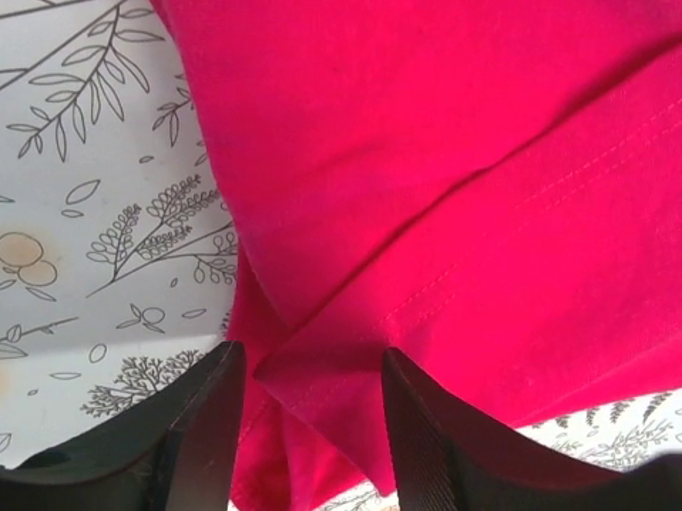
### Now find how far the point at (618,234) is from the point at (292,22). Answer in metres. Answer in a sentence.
The estimated distance from the point at (618,234) to the point at (292,22) is 0.101 metres.

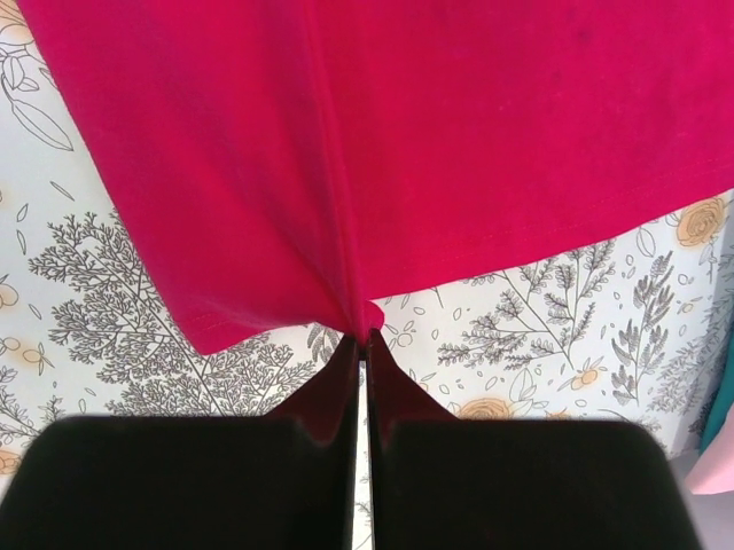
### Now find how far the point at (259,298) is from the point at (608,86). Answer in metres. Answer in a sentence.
The estimated distance from the point at (259,298) to the point at (608,86) is 0.166 metres.

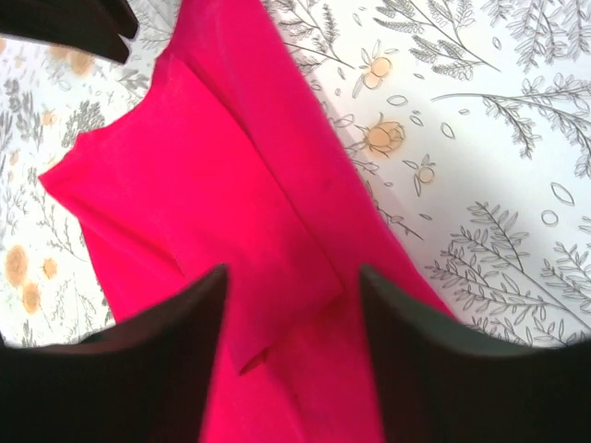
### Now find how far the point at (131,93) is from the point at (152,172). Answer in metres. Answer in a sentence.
The estimated distance from the point at (131,93) to the point at (152,172) is 0.085 metres.

